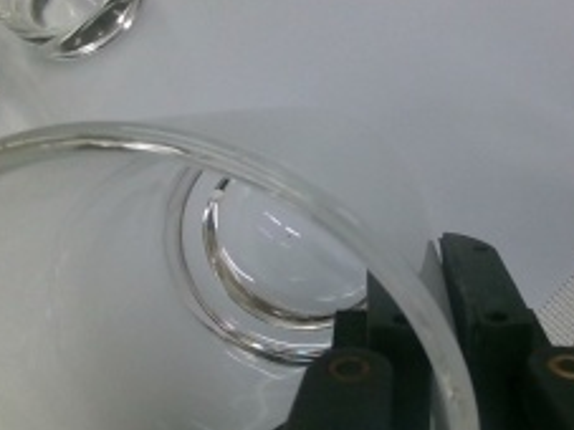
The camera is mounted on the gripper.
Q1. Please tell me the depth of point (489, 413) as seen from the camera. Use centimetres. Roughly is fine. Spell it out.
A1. seven centimetres

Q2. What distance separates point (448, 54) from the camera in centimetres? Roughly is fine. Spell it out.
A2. twenty-two centimetres

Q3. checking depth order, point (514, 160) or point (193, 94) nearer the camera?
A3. point (514, 160)

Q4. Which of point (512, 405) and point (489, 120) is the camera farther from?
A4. point (489, 120)

